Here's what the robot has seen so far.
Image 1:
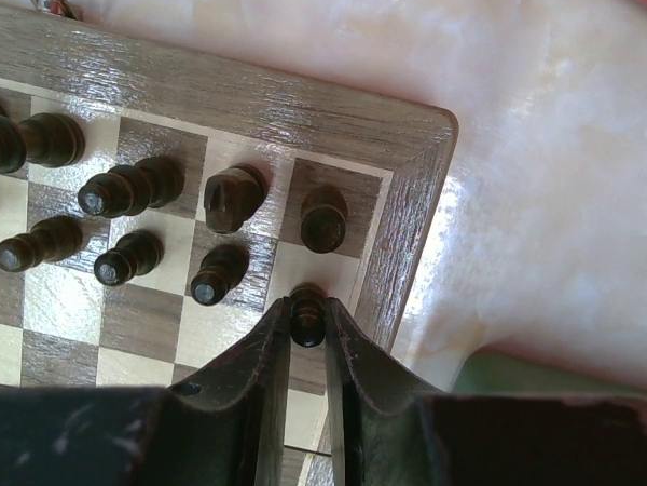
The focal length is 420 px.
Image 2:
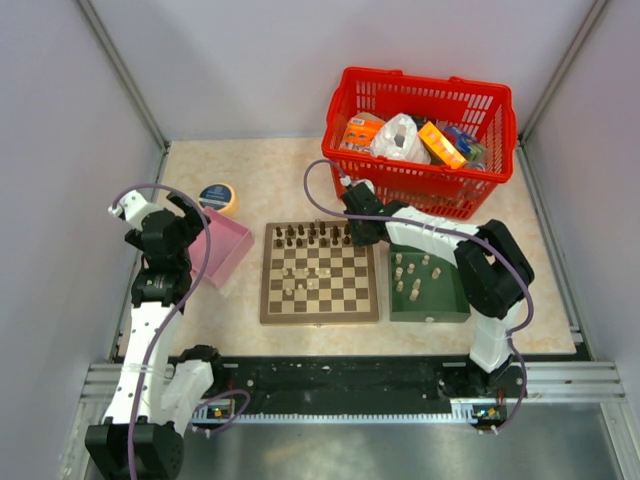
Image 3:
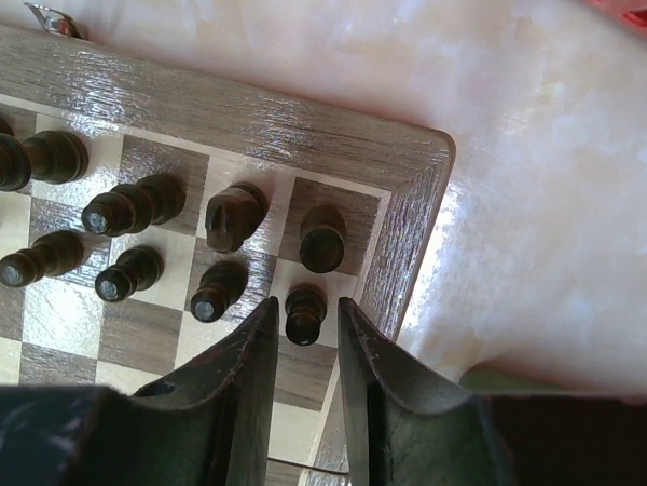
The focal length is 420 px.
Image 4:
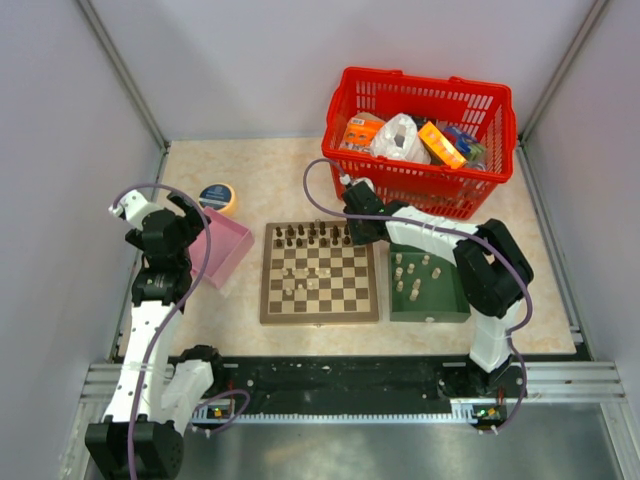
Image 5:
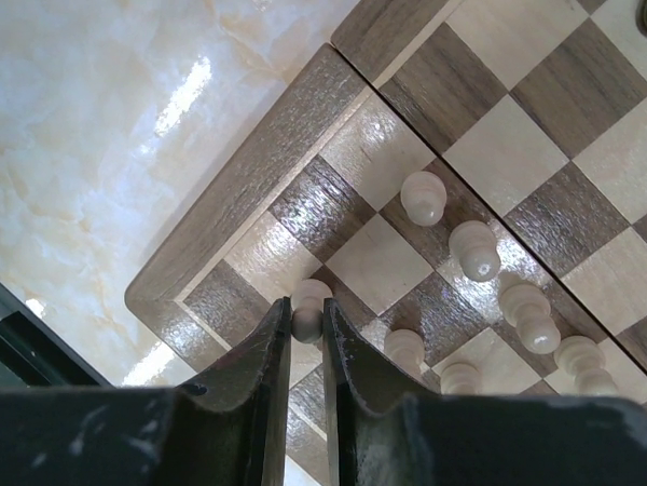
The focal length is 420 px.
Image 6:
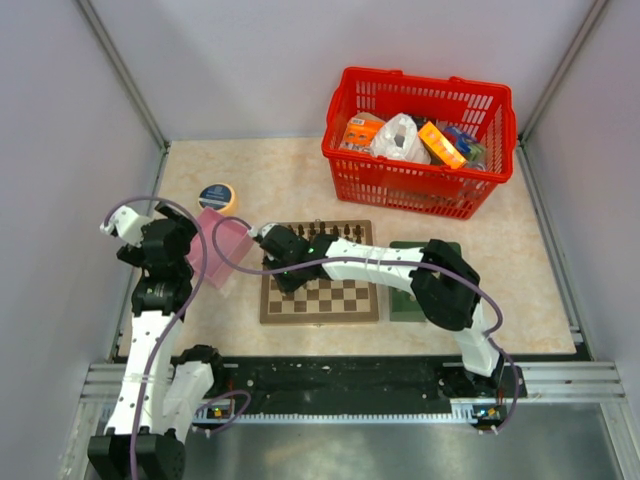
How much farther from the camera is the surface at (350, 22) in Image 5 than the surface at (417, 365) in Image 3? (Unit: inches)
2.0 in
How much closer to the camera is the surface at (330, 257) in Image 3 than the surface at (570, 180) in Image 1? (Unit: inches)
1.9 in
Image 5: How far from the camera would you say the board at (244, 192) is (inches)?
about 6.5 in
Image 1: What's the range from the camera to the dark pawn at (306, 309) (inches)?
about 5.6 in
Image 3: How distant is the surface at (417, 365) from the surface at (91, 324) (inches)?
about 5.2 in
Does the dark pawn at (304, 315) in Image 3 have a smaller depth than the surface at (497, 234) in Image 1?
yes
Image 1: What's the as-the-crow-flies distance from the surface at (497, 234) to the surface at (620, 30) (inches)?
about 3.4 in
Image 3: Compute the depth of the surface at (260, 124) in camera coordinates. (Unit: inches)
about 5.7 in
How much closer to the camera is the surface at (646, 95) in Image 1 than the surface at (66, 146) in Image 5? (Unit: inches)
1.6 in
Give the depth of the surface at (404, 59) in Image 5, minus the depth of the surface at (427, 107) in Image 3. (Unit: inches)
-1.0 in
